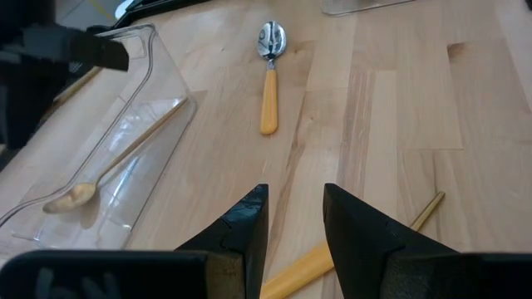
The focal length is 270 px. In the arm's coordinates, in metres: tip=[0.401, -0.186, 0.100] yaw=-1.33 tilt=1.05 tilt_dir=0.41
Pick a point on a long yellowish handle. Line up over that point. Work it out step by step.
Long yellowish handle: pixel (307, 266)
Going straight down, the gripper lands at: (325, 270)
Offset right in the picture ≈ -0.011 m
Offset up in the picture ≈ 0.004 m
Picture right, in the arm's axes = (cos(yaw), sin(yaw)) = (cos(-1.33), sin(-1.33)) = (0.238, -0.971)
Picture up, in the arm's axes = (-sin(yaw), cos(yaw)) = (0.971, 0.238)
Move = offset right * picture right + offset up * picture up = -0.011 * (0.238, -0.971) + 0.004 * (0.971, 0.238) = (0.001, 0.012) m
Goal = tip + move = (0.401, -0.186) + (0.001, 0.012) = (0.402, -0.174) m
Distance to move = sqrt(0.001^2 + 0.012^2) = 0.012 m
Already lined up (within 0.02 m)? 0.012 < 0.02, so yes
